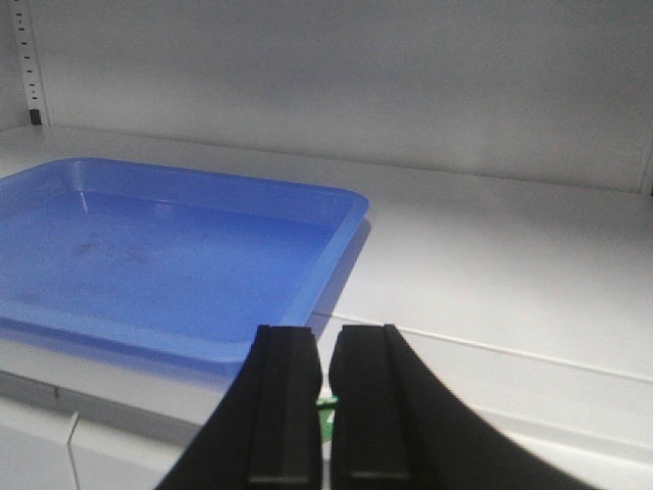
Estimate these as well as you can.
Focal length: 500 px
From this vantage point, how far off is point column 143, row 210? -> about 0.474 metres
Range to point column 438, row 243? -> about 0.438 metres
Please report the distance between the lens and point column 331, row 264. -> about 0.325 metres
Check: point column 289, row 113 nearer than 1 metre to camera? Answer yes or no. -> yes
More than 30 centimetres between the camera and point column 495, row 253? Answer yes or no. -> yes
